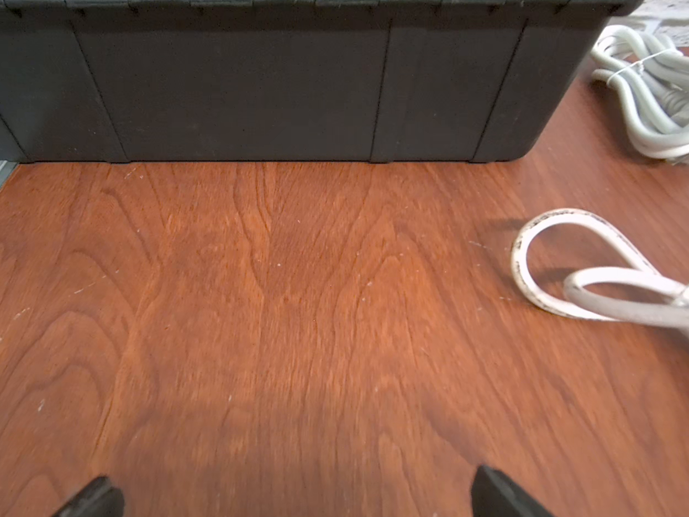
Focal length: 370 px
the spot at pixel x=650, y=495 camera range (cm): 15.3
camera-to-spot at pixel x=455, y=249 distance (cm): 22.1
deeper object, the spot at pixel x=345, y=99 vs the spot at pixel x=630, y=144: spot at pixel x=630, y=144
